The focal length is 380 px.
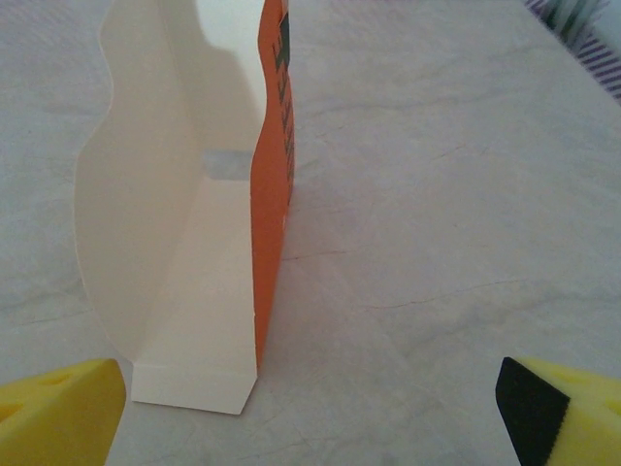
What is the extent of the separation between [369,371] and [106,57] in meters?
0.15

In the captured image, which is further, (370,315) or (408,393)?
(370,315)

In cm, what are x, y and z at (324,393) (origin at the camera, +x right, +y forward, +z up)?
(0.8, 15.7, -6.6)

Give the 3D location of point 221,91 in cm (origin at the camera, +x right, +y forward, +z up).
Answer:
(-4.0, 18.1, 6.8)

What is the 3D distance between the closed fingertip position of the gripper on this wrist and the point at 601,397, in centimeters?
5.8

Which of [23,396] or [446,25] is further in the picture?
[446,25]

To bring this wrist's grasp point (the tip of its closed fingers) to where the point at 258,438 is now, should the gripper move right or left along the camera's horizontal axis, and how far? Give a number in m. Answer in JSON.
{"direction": "left", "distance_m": 0.020}

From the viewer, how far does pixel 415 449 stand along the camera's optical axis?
145 millimetres

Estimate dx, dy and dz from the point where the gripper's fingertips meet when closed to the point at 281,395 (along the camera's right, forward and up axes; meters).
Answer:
(-0.011, 0.063, -0.031)

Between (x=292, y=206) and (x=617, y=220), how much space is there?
0.19 metres

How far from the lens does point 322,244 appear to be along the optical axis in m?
0.20

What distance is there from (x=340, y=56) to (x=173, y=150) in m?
0.20

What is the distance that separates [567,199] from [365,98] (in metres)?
0.15

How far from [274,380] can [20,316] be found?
120 millimetres

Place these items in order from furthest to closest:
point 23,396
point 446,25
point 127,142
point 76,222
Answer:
point 446,25, point 127,142, point 76,222, point 23,396

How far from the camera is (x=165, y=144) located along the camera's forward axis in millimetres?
171

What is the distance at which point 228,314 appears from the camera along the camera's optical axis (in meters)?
0.17

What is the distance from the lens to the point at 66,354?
162 mm

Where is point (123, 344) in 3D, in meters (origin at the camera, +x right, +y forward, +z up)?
(-0.074, 0.153, -0.044)

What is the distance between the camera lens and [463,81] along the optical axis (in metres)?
0.30

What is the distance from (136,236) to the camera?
6.10 inches

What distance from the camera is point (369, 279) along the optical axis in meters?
0.19

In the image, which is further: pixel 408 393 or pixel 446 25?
pixel 446 25

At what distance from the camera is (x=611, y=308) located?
0.606ft

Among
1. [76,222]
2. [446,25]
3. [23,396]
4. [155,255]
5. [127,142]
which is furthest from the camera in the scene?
[446,25]

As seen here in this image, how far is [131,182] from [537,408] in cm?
14.6

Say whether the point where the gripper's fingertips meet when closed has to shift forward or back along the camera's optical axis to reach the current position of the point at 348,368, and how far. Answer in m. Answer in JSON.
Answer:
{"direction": "forward", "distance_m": 0.070}
